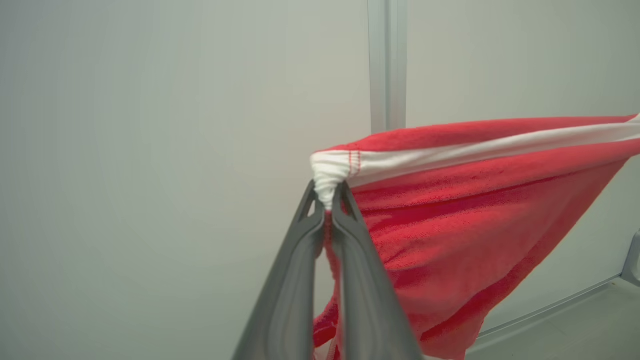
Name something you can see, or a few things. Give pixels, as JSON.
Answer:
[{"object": "white band", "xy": [460, 152]}]

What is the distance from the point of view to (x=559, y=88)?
0.460m

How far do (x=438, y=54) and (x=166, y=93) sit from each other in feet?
1.336

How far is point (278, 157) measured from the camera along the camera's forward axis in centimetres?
37.0

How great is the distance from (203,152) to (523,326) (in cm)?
86.7

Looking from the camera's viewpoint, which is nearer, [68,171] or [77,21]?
[77,21]

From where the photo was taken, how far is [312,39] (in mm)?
337

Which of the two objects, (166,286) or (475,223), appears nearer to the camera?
(475,223)

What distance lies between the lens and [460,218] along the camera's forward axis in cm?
13.5

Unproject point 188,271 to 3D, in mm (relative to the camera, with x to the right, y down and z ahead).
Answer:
(-211, 161, 387)

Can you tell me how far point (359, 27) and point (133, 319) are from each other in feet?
1.912

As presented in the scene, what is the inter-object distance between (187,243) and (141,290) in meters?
0.112

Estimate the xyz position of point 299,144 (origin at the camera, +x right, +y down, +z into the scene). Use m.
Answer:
(-0.031, -0.043, 0.371)

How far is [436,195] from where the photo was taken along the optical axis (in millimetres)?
127

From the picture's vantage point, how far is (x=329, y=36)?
1.119ft

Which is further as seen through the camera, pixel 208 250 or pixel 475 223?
pixel 208 250

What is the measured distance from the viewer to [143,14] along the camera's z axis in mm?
286

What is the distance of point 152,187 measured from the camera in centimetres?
34.2
